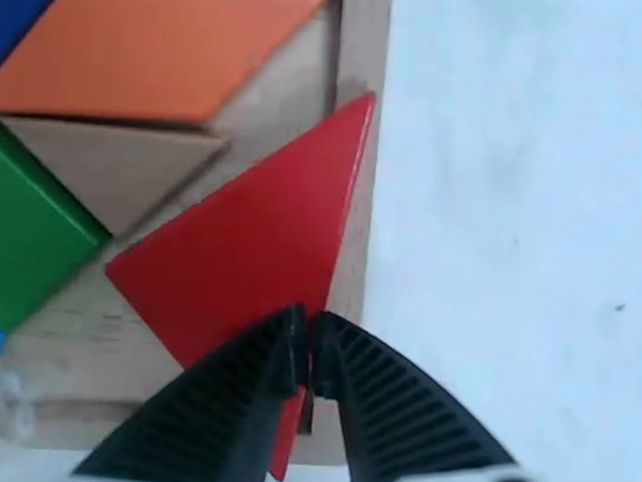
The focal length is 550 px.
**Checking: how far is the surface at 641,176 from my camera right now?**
127 mm

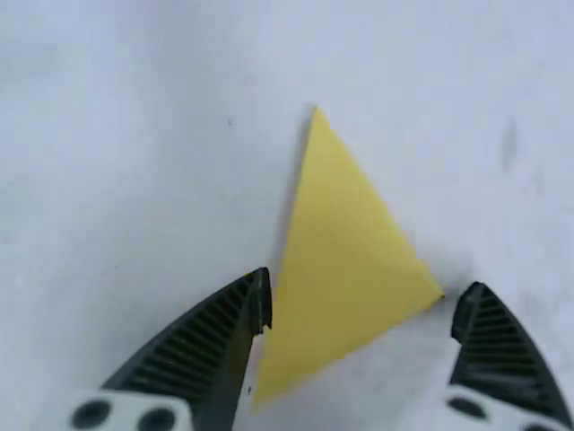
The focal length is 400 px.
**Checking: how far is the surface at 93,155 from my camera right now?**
169 mm

